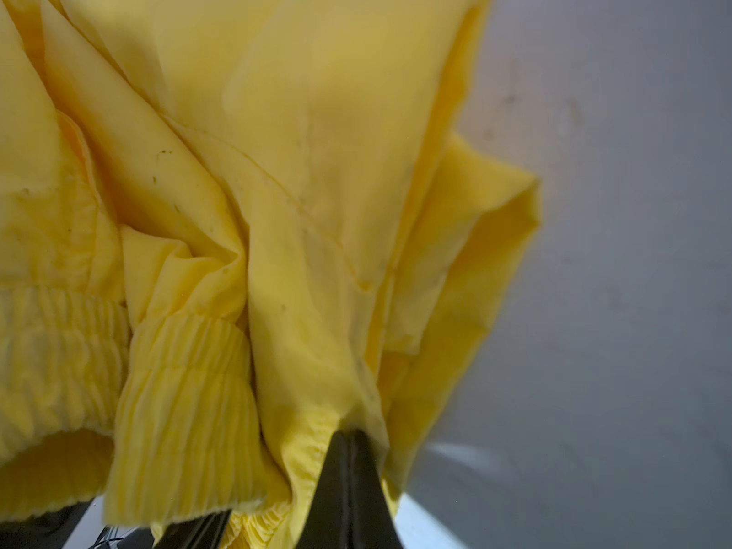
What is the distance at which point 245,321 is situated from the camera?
0.104m

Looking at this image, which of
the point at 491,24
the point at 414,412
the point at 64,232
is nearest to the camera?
the point at 491,24

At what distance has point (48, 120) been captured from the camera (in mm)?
107

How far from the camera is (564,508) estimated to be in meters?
0.061

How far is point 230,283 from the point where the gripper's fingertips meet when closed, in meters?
0.060

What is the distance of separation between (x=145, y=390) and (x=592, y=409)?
106 mm

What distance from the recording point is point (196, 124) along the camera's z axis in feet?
0.313

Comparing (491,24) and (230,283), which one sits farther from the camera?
(230,283)

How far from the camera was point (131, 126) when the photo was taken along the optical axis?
107 mm

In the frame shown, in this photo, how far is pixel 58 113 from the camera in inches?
4.43

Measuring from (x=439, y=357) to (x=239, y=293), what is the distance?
6.6 centimetres

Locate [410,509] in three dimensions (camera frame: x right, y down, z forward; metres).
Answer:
(0.013, 0.064, 0.091)

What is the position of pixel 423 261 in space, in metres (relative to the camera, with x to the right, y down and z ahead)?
(0.012, -0.003, 0.065)

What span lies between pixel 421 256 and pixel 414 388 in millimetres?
32

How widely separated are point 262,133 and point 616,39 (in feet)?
0.218

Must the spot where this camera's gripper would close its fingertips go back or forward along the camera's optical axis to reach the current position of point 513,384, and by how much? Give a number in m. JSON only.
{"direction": "back", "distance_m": 0.033}

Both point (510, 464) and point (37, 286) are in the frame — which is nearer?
point (510, 464)

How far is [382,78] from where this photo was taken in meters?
0.054

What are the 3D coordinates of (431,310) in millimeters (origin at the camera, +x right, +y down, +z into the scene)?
(14, 7, 69)

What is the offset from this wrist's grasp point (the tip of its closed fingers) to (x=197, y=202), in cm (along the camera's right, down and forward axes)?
(-5.0, -7.2, 0.5)

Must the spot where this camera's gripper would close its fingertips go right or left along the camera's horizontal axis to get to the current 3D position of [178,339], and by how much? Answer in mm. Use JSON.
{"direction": "left", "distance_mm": 50}

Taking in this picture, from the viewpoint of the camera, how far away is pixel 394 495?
0.296ft

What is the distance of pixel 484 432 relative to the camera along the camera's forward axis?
0.068m

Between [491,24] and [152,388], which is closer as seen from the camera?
[491,24]

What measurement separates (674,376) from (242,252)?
101 millimetres

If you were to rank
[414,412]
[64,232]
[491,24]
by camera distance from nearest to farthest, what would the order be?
1. [491,24]
2. [414,412]
3. [64,232]

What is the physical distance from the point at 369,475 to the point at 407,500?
0.025 m
